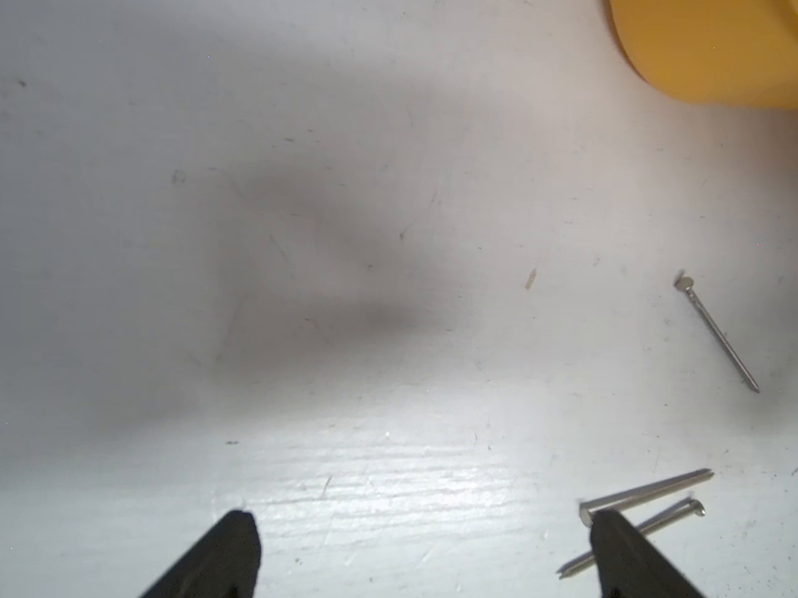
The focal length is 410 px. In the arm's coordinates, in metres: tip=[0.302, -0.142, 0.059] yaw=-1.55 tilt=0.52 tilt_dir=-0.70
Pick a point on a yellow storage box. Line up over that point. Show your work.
Yellow storage box: pixel (707, 17)
Going straight down, the gripper lands at: (379, 442)
Error right in the image: about 0.088 m
Error up in the image: about 0.122 m
Image right, in the arm's axes = (cos(yaw), sin(yaw)) = (cos(-1.55), sin(-1.55)) = (0.021, -1.000)
Image up, in the arm's axes = (-sin(yaw), cos(yaw)) = (1.000, 0.021)
Move = error right * image right + error up * image up = 0.088 * (0.021, -1.000) + 0.122 * (1.000, 0.021) = (0.124, -0.085) m
Goal = tip + move = (0.302, -0.142) + (0.124, -0.085) = (0.426, -0.227) m
Length of the move = sqrt(0.124^2 + (-0.085)^2) = 0.150 m
Lined up before the move (within 0.02 m)? 0.150 >= 0.02, so no
